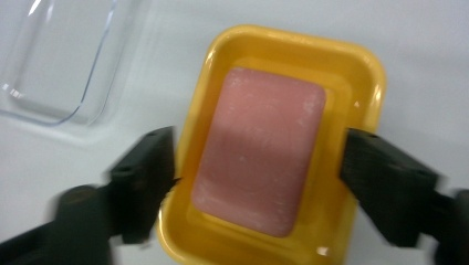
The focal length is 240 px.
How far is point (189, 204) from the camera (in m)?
0.139
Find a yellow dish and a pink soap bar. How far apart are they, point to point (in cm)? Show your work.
Yellow dish: pixel (202, 240), depth ≈ 13.3 cm
Pink soap bar: pixel (259, 146), depth ≈ 11.6 cm
Difference in the image plane ≈ 6.1 cm
Depth difference = 13.3 - 11.6 = 1.7 cm
Total distance = √(difference in the image plane² + depth difference²) = √(6.1² + 1.7²) = 6.3 cm
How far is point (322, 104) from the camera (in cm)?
11.7
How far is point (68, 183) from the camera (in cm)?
17.6
